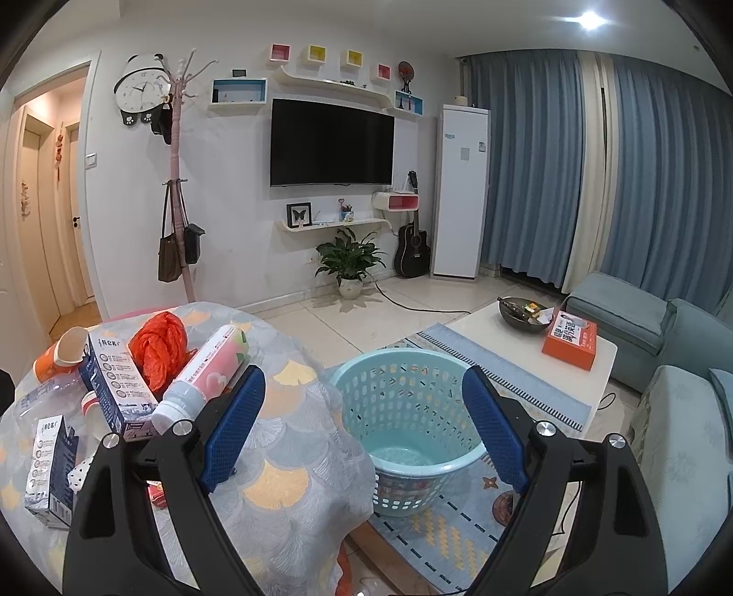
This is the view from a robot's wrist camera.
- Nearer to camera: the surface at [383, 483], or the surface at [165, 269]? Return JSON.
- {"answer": "surface at [383, 483]"}
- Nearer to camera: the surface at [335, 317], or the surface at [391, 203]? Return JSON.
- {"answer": "surface at [335, 317]"}
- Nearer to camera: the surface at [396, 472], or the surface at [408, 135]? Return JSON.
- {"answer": "surface at [396, 472]"}
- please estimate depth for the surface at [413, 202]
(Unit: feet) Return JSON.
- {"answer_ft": 7.9}
